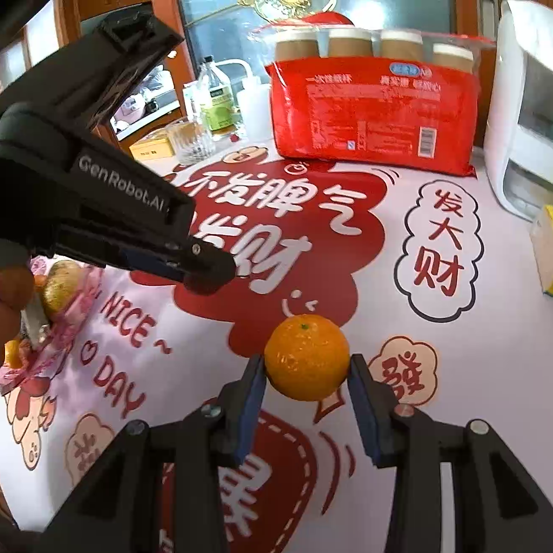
Camera-to-yellow box located at 152,146 range, in inches? Tell me briefly. Answer: Approximately 18 in.
Tell me if the orange located at 306,350 would slide into a 0.69 in opening without touching the sides. Return a boolean. Answer: False
Give the depth of the orange located at 306,350 relative to the camera. (Unit: inches) Tell me briefly. Answer: The orange located at 306,350 sits about 4 in away.
